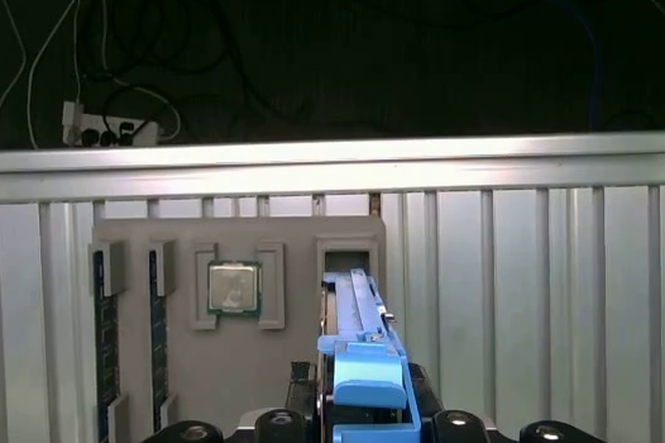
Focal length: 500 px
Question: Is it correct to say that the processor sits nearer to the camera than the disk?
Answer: No.

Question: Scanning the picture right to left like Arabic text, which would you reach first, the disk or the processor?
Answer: The disk.

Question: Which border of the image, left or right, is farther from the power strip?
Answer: Right.

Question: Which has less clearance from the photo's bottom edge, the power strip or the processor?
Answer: The processor.

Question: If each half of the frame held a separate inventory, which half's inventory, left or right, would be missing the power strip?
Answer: Right.

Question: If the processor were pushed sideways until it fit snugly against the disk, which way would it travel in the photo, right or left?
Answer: Right.

